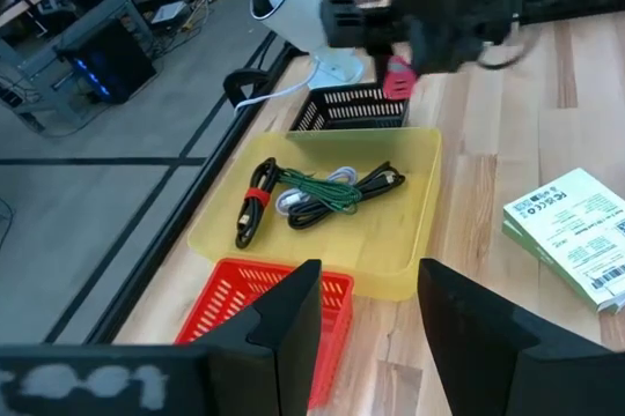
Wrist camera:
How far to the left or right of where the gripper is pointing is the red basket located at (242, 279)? It's 113mm to the left.
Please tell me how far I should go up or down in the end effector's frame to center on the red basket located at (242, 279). The red basket located at (242, 279) is 146mm down.
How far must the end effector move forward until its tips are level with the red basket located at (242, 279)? Approx. 249mm.
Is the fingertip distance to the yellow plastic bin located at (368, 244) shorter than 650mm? Yes
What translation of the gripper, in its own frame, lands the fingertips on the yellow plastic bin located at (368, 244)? Go 21mm to the right, 120mm down and 279mm forward.
